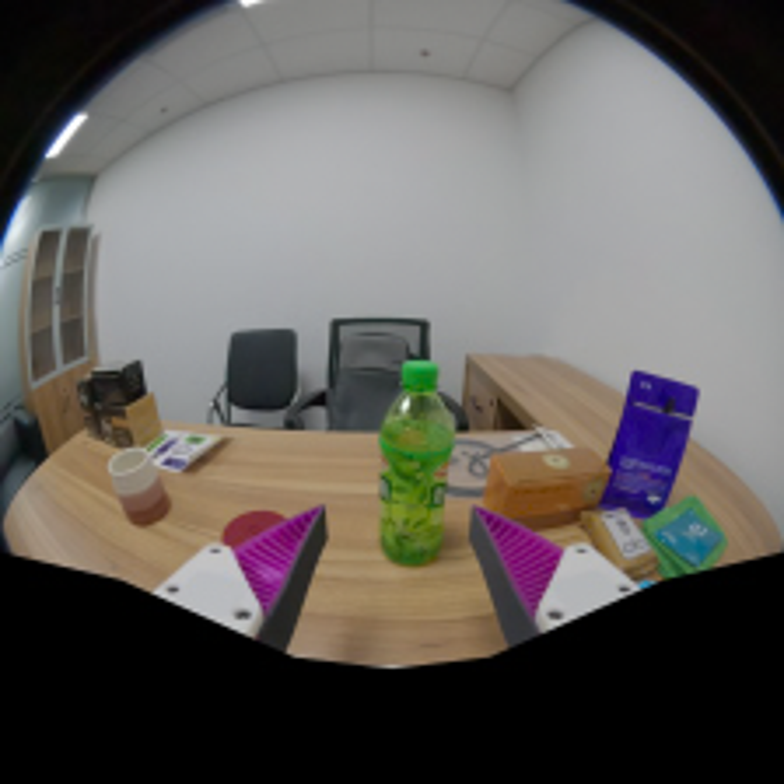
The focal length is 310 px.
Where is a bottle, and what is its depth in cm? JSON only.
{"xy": [418, 463], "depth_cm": 24.3}
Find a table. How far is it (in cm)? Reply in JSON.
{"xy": [348, 593], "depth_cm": 26.6}
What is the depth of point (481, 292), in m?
1.576
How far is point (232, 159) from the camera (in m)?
1.214
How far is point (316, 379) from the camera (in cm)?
168.7
